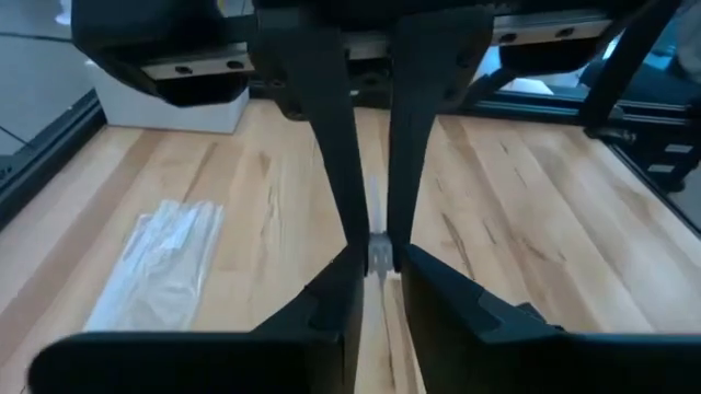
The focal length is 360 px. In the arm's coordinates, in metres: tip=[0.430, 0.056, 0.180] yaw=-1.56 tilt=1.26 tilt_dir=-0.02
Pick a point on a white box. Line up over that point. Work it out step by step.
White box: at (135, 109)
Spot straight below the gripper: (386, 262)
Offset right in the image ~ -0.271 m
Offset up in the image ~ 0.338 m
Image right, in the arm's axes = (cos(yaw), sin(yaw)) = (cos(-1.56), sin(-1.56)) = (0.011, -1.000)
Image up, in the arm's axes = (-sin(yaw), cos(yaw)) = (1.000, 0.011)
Move = offset right * image right + offset up * image up = -0.271 * (0.011, -1.000) + 0.338 * (1.000, 0.011) = (0.335, 0.275) m
Goal = tip + move = (0.430, 0.056) + (0.335, 0.275) = (0.765, 0.331) m
Length of the move = sqrt(0.335**2 + 0.275**2) = 0.433 m
Lined up before the move (within 0.02 m)? 0.433 >= 0.02, so no
